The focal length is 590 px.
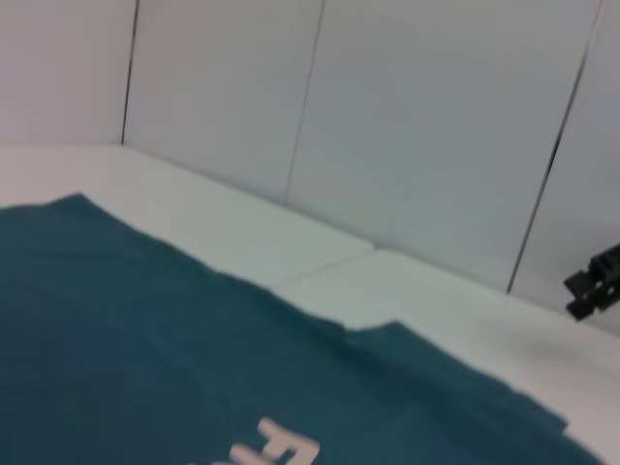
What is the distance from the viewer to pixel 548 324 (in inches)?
28.90

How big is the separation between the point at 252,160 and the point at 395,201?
27.8 cm

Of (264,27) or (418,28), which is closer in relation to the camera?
(418,28)

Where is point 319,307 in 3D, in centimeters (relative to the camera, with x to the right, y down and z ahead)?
(1.6, 7.7, 63.3)

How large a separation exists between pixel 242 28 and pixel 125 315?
63.2 centimetres

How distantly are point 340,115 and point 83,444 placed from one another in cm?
66.9

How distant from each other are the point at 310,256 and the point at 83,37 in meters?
0.592

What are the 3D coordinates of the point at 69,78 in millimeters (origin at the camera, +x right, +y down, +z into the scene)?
(-408, -274, 1037)

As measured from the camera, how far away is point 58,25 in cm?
98.9

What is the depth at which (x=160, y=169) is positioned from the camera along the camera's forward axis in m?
1.063

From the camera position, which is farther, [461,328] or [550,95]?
[550,95]

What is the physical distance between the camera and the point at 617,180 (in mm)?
725

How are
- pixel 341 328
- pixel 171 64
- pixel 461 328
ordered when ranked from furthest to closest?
pixel 171 64 → pixel 461 328 → pixel 341 328

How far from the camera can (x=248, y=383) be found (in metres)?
0.462

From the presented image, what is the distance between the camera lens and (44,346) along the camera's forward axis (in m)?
0.455

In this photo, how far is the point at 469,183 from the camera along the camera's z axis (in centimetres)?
82.4

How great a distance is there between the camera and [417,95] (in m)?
0.849

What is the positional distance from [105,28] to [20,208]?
19.14 inches

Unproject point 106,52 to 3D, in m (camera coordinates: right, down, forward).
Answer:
(-0.359, -0.334, 1.081)

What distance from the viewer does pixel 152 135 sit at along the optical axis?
1.137 metres

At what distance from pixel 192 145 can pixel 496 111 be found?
0.552m

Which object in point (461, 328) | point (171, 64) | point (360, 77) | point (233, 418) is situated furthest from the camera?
point (171, 64)
